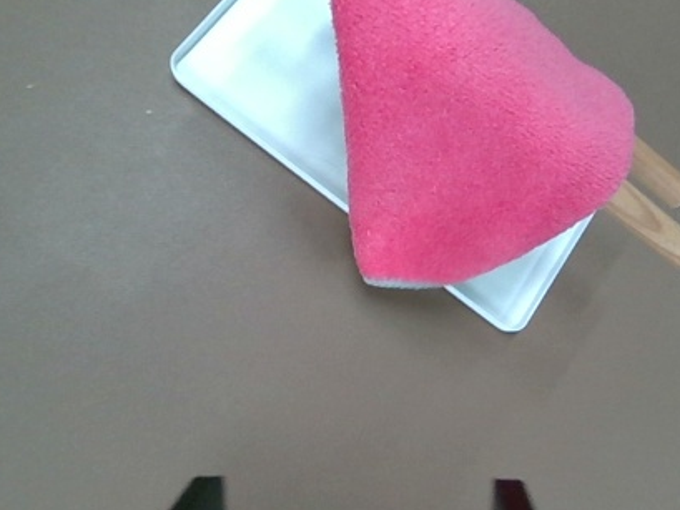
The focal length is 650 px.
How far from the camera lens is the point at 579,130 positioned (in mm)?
227

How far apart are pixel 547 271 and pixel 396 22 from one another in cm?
18.8

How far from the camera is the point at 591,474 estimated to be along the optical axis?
35.1 centimetres

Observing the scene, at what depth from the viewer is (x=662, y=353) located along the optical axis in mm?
371

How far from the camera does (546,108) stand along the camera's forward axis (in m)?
0.23

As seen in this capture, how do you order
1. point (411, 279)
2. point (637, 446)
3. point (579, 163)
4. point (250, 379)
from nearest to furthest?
point (579, 163) < point (411, 279) < point (250, 379) < point (637, 446)

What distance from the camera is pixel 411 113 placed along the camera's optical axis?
0.24m

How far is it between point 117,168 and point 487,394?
0.739 ft

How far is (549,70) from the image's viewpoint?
0.749ft

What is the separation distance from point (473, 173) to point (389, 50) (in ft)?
0.19

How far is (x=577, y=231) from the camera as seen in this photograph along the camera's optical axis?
1.194ft

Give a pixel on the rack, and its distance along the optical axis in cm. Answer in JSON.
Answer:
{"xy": [665, 175], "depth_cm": 27.6}

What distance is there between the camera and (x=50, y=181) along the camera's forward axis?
1.061 feet

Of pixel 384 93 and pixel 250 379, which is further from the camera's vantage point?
pixel 250 379

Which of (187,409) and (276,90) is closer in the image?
(187,409)

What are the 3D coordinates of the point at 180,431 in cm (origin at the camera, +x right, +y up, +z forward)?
(-7.6, -8.5, 31.6)

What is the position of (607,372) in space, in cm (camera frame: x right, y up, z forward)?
(15.6, -6.9, 36.2)

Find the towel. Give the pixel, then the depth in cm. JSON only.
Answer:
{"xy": [459, 130], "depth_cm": 24.1}

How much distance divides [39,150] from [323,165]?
13.8cm
